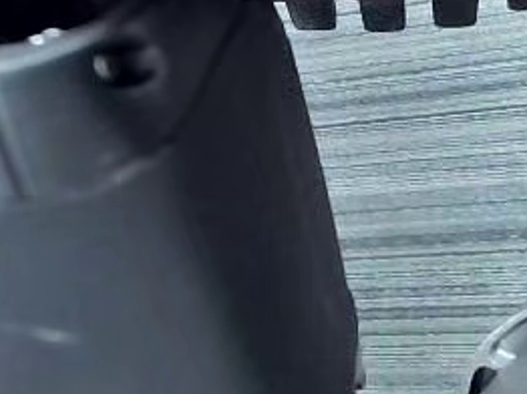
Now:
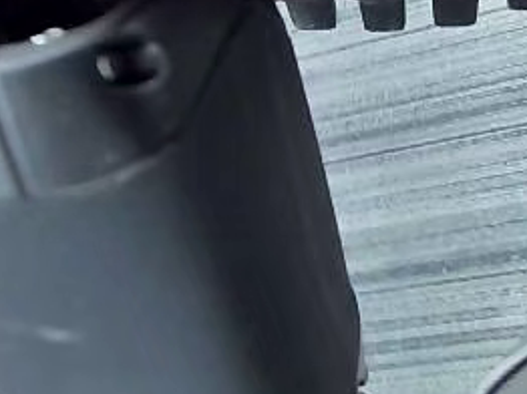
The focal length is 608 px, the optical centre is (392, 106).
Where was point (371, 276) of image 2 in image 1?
[365, 242]
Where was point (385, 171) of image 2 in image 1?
[389, 138]
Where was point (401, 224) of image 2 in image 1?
[399, 193]
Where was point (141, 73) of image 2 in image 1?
on the gripper
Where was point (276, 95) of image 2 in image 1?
on the gripper
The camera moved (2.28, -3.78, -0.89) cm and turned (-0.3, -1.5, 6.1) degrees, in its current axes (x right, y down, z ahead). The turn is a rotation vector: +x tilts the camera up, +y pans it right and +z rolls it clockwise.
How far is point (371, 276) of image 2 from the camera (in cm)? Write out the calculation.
Match in image 1: (365, 242)
Lens distortion: small
Corrected for the turn = (365, 242) rotated by (0.3, 1.5, -6.1) degrees = (395, 240)
Parallax in y = 240 - 276 = -36 px
Pixels from centre = 240 - 106 = 134 px
Depth = (focal length * move down - pixels from centre * move ahead) / parallax = (608 * (-3.78) - 134 * (-0.89)) / (-36) = (-2298.24 - (-119.26)) / (-36) = -2178.98 / (-36) = 60.5 cm
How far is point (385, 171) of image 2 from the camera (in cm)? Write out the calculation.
Match in image 1: (389, 138)
Lens distortion: small
Corrected for the turn = (389, 138) rotated by (0.3, 1.5, -6.1) degrees = (408, 134)
Parallax in y = 134 - 171 = -37 px
Pixels from centre = 134 - 106 = 28 px
Depth = (focal length * move down - pixels from centre * move ahead) / parallax = (608 * (-3.78) - 28 * (-0.89)) / (-37) = (-2298.24 - (-24.92)) / (-37) = -2273.32 / (-37) = 61.4 cm
